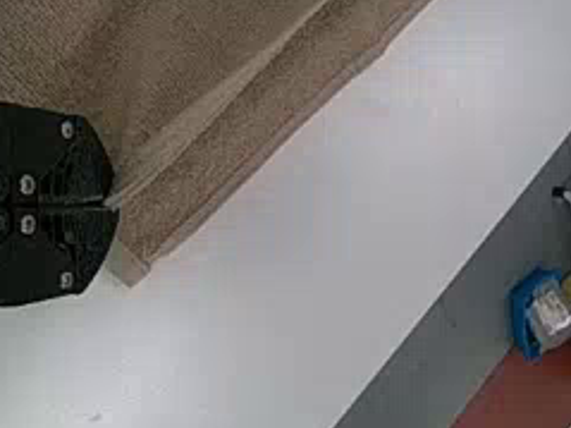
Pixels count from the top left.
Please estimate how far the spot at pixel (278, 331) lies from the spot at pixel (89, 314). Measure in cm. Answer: 12.0 centimetres
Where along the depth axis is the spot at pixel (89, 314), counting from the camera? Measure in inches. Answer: 10.5 inches
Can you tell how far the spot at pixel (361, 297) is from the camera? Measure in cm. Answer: 36.8 centimetres
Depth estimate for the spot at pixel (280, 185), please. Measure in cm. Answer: 30.9 centimetres
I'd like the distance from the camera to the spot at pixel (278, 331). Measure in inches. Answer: 13.2 inches
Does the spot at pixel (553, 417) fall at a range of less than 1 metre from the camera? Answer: no
